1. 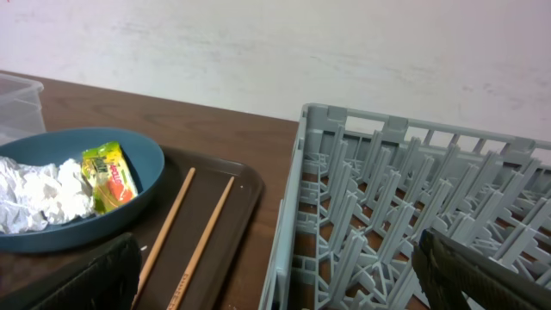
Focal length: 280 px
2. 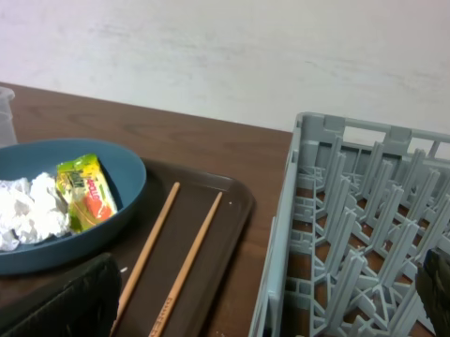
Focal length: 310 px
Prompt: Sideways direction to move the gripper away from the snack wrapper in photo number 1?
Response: right

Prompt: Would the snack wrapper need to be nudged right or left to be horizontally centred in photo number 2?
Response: right

